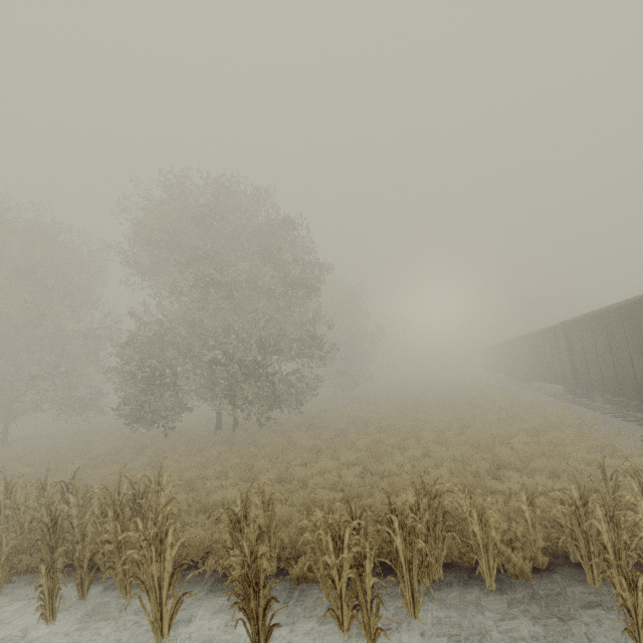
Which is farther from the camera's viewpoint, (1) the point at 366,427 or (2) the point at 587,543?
(1) the point at 366,427

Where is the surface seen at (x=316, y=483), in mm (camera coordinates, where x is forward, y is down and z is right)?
(10273, 5185, -144)

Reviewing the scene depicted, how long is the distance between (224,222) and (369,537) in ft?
54.2

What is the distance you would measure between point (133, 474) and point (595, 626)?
1391cm

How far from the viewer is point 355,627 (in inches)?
199

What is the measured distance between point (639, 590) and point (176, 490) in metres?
11.1

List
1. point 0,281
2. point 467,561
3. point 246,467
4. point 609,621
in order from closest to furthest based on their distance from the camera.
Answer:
point 609,621 → point 467,561 → point 246,467 → point 0,281

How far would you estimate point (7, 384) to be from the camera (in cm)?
2453

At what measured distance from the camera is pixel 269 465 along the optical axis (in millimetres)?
13000

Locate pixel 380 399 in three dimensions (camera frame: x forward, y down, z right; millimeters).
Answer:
(33094, 8015, 6050)

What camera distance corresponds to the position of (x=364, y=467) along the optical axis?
11.8m

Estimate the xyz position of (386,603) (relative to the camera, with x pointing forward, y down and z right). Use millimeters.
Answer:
(5457, 4783, 1100)

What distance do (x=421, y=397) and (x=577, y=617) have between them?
2975 centimetres

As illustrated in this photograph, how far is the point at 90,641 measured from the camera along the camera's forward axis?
529 cm

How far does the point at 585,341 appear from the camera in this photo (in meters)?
15.5

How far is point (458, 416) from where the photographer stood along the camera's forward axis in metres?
20.4

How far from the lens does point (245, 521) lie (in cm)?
583

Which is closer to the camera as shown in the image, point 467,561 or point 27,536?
point 467,561

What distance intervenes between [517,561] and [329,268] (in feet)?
64.2

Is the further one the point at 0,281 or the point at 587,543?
the point at 0,281

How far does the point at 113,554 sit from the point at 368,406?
80.3 ft

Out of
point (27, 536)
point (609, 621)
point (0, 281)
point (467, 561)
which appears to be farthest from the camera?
point (0, 281)

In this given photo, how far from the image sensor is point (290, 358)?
20.4m
